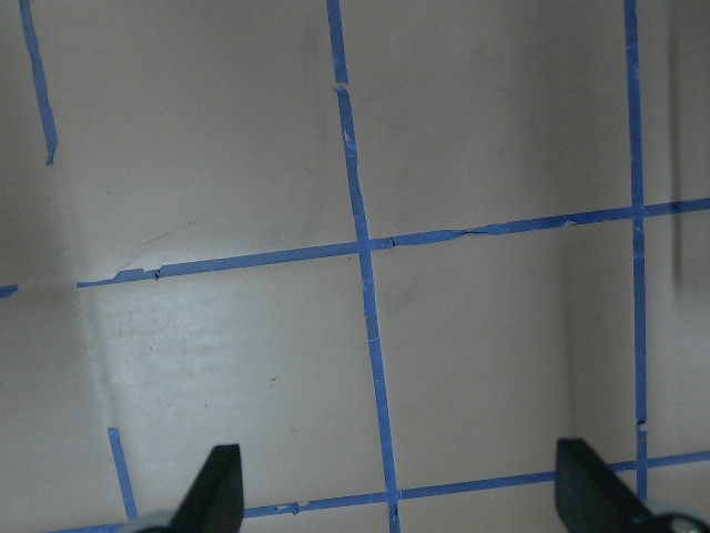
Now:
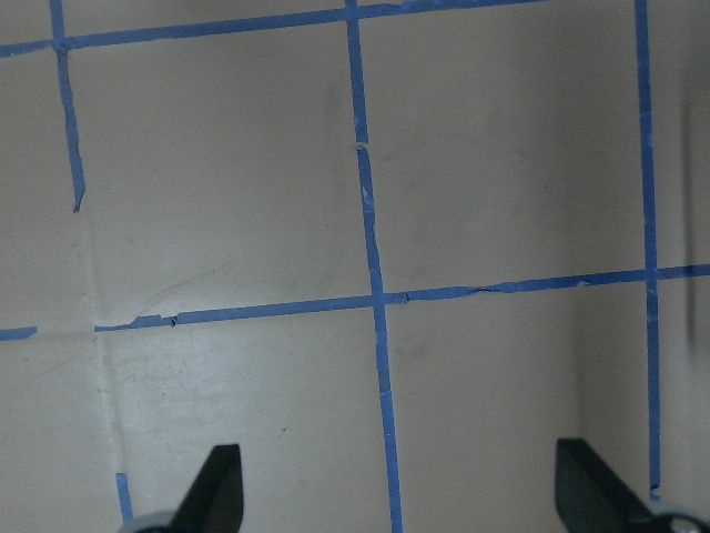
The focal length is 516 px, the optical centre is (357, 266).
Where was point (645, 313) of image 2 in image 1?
[631, 251]
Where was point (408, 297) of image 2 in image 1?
[394, 242]
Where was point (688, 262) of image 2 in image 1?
[675, 198]
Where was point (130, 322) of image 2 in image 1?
[112, 277]
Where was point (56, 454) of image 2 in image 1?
[46, 412]
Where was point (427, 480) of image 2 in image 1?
[417, 423]
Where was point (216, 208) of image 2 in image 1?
[194, 156]
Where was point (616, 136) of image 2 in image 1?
[602, 69]
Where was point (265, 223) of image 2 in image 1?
[245, 171]
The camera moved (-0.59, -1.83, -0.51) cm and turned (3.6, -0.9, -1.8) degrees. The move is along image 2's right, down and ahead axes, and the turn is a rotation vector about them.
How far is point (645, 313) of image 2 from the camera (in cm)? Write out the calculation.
Match in image 1: (631, 251)
Lens distortion: small
With the camera's turn undone = (631, 251) rotated by (-3.6, 0.9, 1.8) degrees = (641, 292)
Shift in y = 292 - 313 = -21 px
Pixels from centre = 292 - 266 = 26 px
Depth = (focal length × move down - pixels from centre × move ahead) / shift = (516 × (-1.83) - 26 × (-0.51)) / (-21) = (-944.28 - (-13.26)) / (-21) = -931.02 / (-21) = 44.3 cm
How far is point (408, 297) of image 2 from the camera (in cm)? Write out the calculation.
Match in image 1: (394, 242)
Lens distortion: small
With the camera's turn undone = (394, 242) rotated by (-3.6, 0.9, 1.8) degrees = (402, 276)
Shift in y = 276 - 297 = -21 px
Pixels from centre = 276 - 266 = 10 px
Depth = (focal length × move down - pixels from centre × move ahead) / shift = (516 × (-1.83) - 10 × (-0.51)) / (-21) = (-944.28 - (-5.1)) / (-21) = -939.18 / (-21) = 44.7 cm
